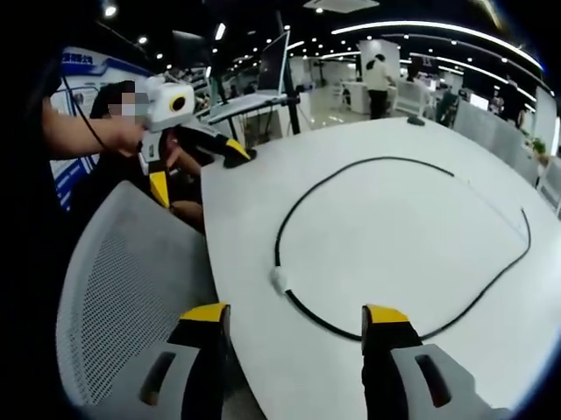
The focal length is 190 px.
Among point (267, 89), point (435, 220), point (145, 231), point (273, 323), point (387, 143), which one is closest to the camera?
point (273, 323)

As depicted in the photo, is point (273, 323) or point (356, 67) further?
point (356, 67)

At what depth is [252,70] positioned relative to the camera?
404.9 cm

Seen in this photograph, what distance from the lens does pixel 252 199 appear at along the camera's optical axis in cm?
36.1

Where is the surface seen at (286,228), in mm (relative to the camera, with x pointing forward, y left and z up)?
(289, 3, -18)

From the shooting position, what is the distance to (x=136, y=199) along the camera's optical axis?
0.227 m

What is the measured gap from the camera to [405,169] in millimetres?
372

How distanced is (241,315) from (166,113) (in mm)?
277

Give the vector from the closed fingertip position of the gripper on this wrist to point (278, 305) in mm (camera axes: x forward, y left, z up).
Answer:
(74, 16, -42)

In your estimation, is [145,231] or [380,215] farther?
[380,215]

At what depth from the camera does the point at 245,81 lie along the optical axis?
4.129m

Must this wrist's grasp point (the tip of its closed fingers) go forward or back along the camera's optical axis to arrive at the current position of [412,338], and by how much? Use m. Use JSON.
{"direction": "back", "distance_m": 0.068}

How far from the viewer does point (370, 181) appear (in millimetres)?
351

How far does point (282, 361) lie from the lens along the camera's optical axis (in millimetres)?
149

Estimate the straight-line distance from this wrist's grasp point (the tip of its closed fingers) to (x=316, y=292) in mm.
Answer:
89

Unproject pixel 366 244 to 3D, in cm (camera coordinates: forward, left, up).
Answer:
(24.3, -11.0, -3.9)

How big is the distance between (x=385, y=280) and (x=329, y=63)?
6.119 meters

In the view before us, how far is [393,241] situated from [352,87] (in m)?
4.217

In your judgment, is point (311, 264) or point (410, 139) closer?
point (311, 264)

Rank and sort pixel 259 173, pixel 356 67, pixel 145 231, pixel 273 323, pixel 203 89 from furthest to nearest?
1. pixel 356 67
2. pixel 203 89
3. pixel 259 173
4. pixel 145 231
5. pixel 273 323

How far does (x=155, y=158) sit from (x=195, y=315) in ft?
0.664

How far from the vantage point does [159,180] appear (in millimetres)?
176

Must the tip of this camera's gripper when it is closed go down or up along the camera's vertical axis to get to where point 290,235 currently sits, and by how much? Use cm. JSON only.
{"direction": "up", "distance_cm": 3.4}

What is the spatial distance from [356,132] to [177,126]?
0.562 m

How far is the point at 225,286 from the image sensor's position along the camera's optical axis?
226 mm

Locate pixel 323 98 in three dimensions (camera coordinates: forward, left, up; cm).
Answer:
(435.8, -99.1, 332.4)

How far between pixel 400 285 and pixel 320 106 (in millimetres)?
4926
